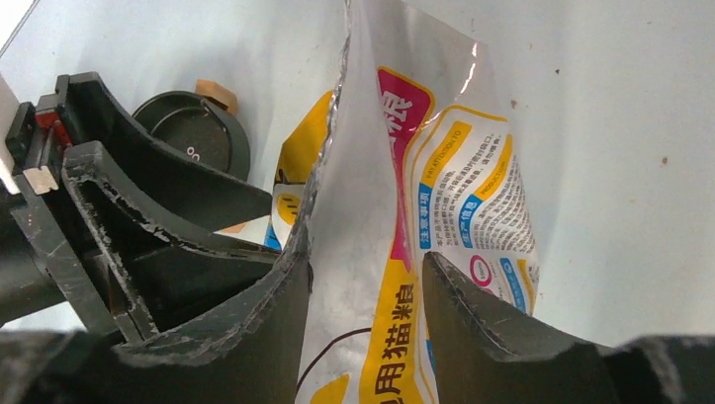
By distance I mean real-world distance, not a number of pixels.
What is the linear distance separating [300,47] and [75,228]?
1.133ft

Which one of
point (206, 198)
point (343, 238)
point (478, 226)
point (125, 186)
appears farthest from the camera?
point (206, 198)

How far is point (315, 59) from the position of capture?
0.45 m

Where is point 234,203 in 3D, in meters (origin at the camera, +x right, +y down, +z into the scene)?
(-0.075, 0.001, 0.262)

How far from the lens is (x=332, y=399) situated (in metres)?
0.16

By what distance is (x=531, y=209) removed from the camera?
0.38 metres

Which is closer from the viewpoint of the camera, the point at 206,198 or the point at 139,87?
the point at 206,198

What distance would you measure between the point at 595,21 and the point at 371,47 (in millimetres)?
314

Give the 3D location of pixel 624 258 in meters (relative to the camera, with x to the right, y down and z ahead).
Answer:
(0.228, 0.048, 0.354)

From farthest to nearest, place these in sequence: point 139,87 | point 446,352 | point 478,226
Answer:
point 139,87 → point 478,226 → point 446,352

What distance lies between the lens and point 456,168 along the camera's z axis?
0.21 metres

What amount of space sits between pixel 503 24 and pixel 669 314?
11.59 inches

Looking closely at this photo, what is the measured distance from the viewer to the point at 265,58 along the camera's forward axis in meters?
0.46

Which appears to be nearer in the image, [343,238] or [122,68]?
[343,238]

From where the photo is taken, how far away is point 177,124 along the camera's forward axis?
1.465 feet

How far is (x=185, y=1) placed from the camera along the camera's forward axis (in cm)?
49.4

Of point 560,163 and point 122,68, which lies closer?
point 560,163

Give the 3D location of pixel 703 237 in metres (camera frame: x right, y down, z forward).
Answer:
(0.287, 0.029, 0.341)

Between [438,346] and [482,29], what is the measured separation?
1.218 ft

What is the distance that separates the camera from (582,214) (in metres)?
0.37

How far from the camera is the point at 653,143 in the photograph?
35.8cm

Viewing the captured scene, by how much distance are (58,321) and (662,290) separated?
61.8 centimetres

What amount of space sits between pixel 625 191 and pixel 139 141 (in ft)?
1.22
